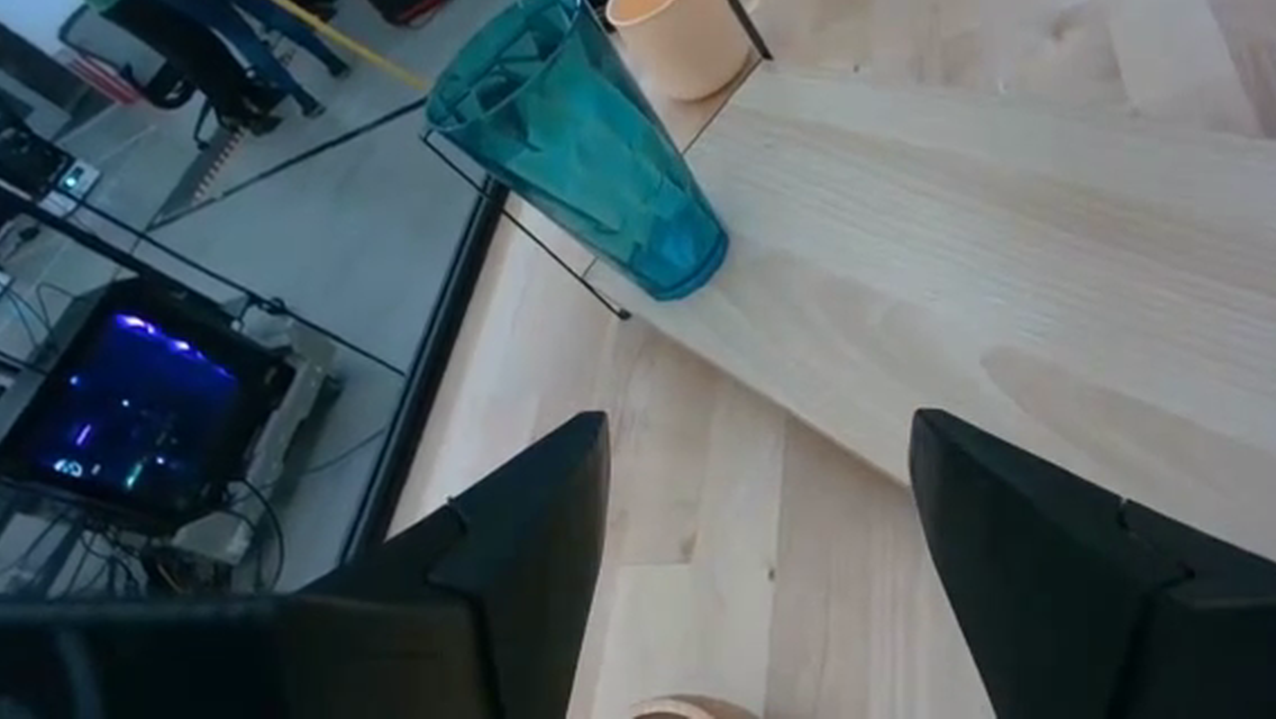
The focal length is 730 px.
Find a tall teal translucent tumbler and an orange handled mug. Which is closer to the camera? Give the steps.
Tall teal translucent tumbler: pixel (540, 108), depth ≈ 30.0 cm
Orange handled mug: pixel (670, 12), depth ≈ 51.4 cm
Depths: 30.0 < 51.4
Closer to the camera: tall teal translucent tumbler
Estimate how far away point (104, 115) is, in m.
4.498
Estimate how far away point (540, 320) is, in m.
0.540
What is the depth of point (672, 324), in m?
0.402
